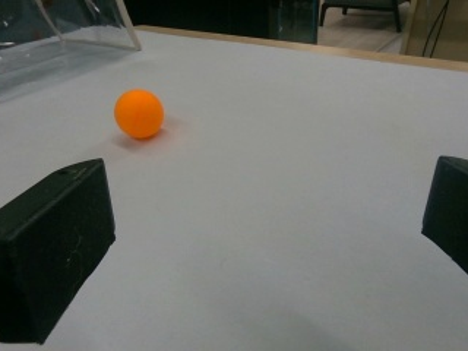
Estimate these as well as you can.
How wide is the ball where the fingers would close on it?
Approximately 1.5 inches.
